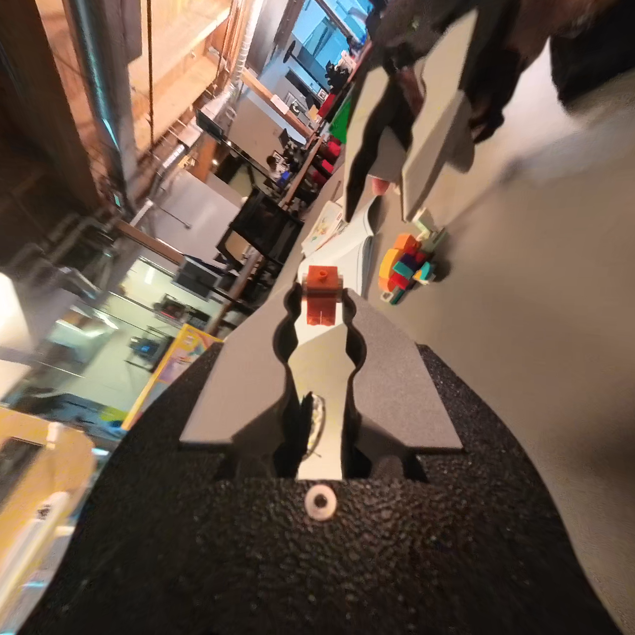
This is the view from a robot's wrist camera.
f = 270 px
Depth reading at the model at x=405, y=271 in cm? No need to be exact. Reply in plain English.
The model at x=405, y=271 lies at roughly 23 cm from the camera.
How far is pixel x=126, y=211 to the small orange brick assembly at x=320, y=280 in cm? No need to be exact. Reply in plain English.
Between pixel x=126, y=211 and the small orange brick assembly at x=320, y=280, the distance is 593 cm.
What's the distance between the model at x=405, y=271 and pixel x=213, y=278 in cm? No need to be exact. Reply in plain English.
The estimated distance from pixel x=213, y=278 to the model at x=405, y=271 is 212 cm.
Please report how much more distance separates the camera from pixel x=213, y=278 than from pixel x=608, y=43. I need it in cm. No need to be exact. Reply in plain English.
Measured from the camera, pixel x=213, y=278 sits behind pixel x=608, y=43 by 195 cm.
Between pixel x=40, y=457 and pixel x=608, y=43, what's the distance in cm? No need to be exact. Reply in plain English.
Measured point to point, pixel x=40, y=457 and pixel x=608, y=43 are 64 cm apart.
What's the distance between pixel x=155, y=455 and pixel x=310, y=245 in cm? No need to be exact. Reply in plain English.
Pixel x=155, y=455 and pixel x=310, y=245 are 59 cm apart.
The small orange brick assembly at x=320, y=280 and pixel x=166, y=23: which is further from the camera? Reply in plain English.
Comparing how far the small orange brick assembly at x=320, y=280 and pixel x=166, y=23 are from the camera, the farther is pixel x=166, y=23.
